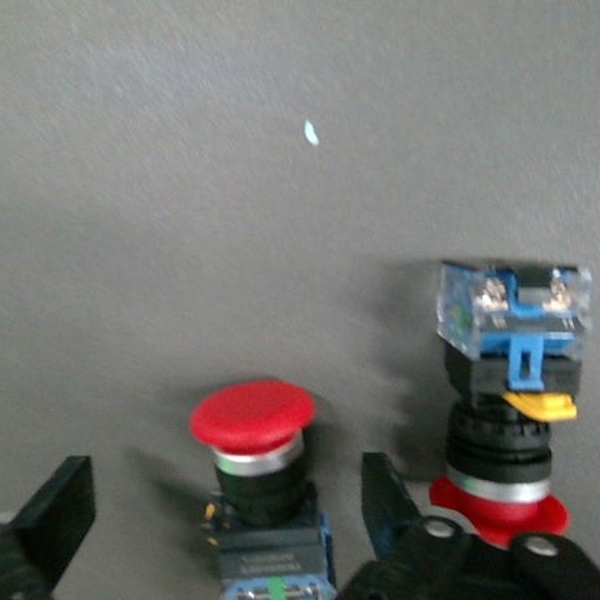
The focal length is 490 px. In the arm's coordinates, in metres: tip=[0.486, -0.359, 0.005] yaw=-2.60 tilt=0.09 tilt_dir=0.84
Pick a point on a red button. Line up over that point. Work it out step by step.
Red button: at (258, 469)
Spot straight below the gripper: (229, 488)
Error right in the image ≈ 0.012 m
Error up in the image ≈ 0.015 m
Image right, in the arm's axes = (cos(yaw), sin(yaw)) = (cos(-2.60), sin(-2.60)) = (-0.857, -0.516)
Image up, in the arm's axes = (-sin(yaw), cos(yaw)) = (0.516, -0.857)
Move = error right × image right + error up × image up = 0.012 × (-0.857, -0.516) + 0.015 × (0.516, -0.857) = (-0.003, -0.019) m
New position = tip + move = (0.486, -0.359) + (-0.003, -0.019) = (0.483, -0.378) m
Distance to move = √((-0.003)² + (-0.019)²) = 0.019 m
Already lined up (within 0.02 m)? 0.019 < 0.02, so yes
